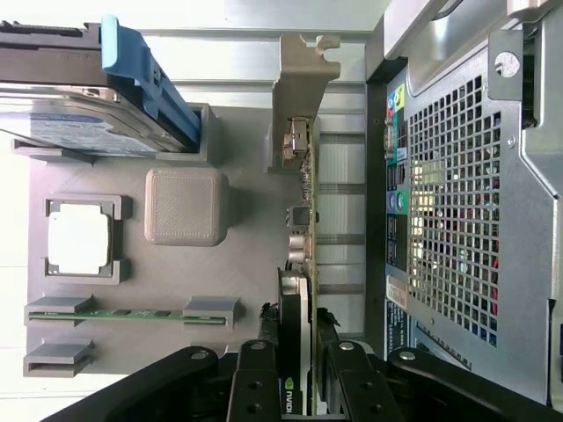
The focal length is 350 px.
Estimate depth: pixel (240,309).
10.7 in.
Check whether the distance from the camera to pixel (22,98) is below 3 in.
Nope.
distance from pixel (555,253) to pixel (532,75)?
2.6 in.
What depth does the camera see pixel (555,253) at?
4.2 in.
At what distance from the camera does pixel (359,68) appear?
10.8 in.
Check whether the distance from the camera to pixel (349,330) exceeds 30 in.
Nope.
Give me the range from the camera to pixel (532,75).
4.9 in.
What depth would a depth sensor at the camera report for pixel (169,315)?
10.1 in.
